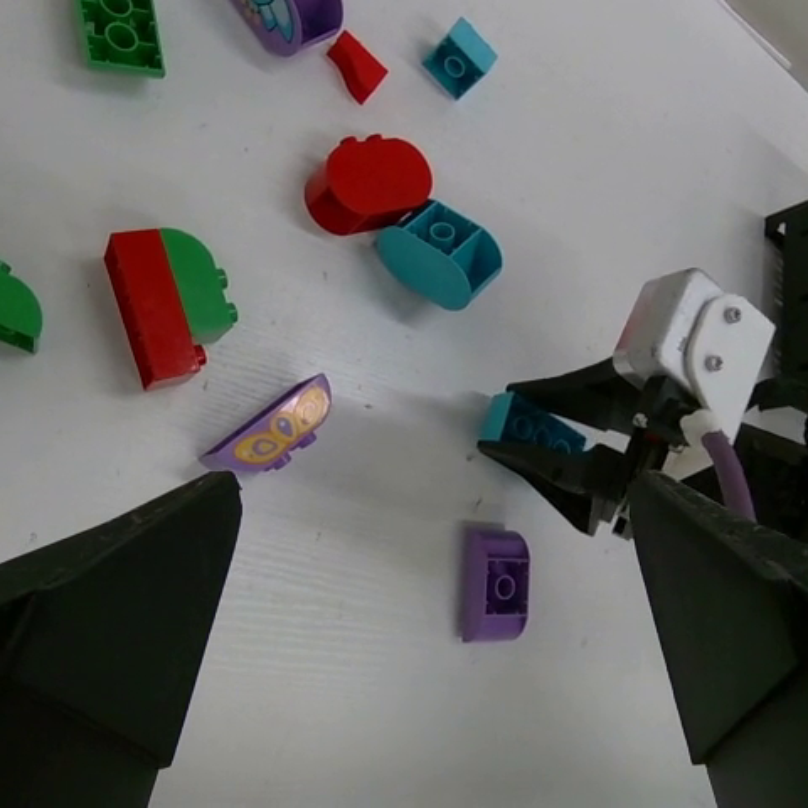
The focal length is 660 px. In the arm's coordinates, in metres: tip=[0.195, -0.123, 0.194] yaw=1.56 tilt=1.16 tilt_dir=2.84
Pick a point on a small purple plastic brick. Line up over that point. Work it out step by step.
Small purple plastic brick: at (261, 445)
Spot straight below the gripper: (220, 513)
Offset right in the image ≈ 0.009 m
Offset up in the image ≈ 0.028 m
Image right, in the arm's axes = (cos(yaw), sin(yaw)) = (cos(1.56), sin(1.56)) = (0.011, 1.000)
Image up, in the arm's axes = (-sin(yaw), cos(yaw)) = (-1.000, 0.011)
Move = offset right × image right + offset up × image up = 0.009 × (0.011, 1.000) + 0.028 × (-1.000, 0.011) = (-0.028, 0.009) m
New position = tip + move = (0.195, -0.123) + (-0.028, 0.009) = (0.167, -0.114) m
Length of the move = √((-0.028)² + 0.009²) = 0.029 m
Lined up before moving (within 0.02 m)? 0.029 ≥ 0.02, so no
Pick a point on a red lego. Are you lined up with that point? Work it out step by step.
Red lego: at (374, 180)
Spot straight below the gripper: (220, 513)
Offset right in the image ≈ 0.058 m
Offset up in the image ≈ 0.170 m
Image right, in the arm's axes = (cos(yaw), sin(yaw)) = (cos(1.56), sin(1.56)) = (0.011, 1.000)
Image up, in the arm's axes = (-sin(yaw), cos(yaw)) = (-1.000, 0.011)
Move = offset right × image right + offset up × image up = 0.058 × (0.011, 1.000) + 0.170 × (-1.000, 0.011) = (-0.169, 0.060) m
New position = tip + move = (0.195, -0.123) + (-0.169, 0.060) = (0.026, -0.063) m
Length of the move = √((-0.169)² + 0.060²) = 0.179 m
Lined up (within 0.02 m)? 0.179 ≥ 0.02, so no
